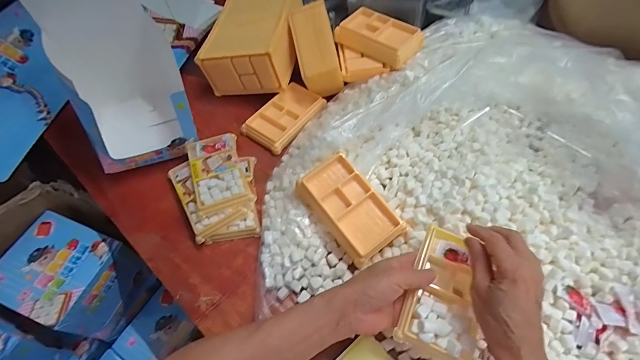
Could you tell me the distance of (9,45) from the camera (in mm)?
598

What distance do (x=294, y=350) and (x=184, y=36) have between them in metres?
0.60

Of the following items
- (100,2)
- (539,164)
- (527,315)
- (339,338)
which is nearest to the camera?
(527,315)

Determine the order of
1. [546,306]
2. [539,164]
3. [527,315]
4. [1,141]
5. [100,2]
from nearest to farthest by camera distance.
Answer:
[527,315] → [546,306] → [100,2] → [539,164] → [1,141]

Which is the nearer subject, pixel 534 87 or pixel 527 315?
pixel 527 315

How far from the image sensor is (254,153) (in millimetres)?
544

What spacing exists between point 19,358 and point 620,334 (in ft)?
2.66

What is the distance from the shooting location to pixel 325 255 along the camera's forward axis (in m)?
0.43

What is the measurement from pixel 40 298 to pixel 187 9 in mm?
586

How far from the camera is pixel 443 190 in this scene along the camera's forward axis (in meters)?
0.45

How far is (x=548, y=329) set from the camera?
14.81 inches

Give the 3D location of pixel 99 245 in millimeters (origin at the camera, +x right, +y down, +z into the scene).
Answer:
(-361, 107, 525)

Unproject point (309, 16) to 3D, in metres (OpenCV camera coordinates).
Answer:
(-0.018, -0.284, 0.558)

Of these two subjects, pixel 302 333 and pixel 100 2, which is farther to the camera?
pixel 100 2

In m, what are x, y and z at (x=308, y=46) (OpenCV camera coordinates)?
(-0.020, -0.227, 0.546)

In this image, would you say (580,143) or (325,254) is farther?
(580,143)

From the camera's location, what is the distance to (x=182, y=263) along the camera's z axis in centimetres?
43.1

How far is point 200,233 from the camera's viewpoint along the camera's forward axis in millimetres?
433

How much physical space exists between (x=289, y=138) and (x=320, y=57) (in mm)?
148

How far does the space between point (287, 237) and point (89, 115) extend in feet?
0.99

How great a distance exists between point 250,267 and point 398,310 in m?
0.20

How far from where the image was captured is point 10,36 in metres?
0.62

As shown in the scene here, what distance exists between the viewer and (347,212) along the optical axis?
415mm
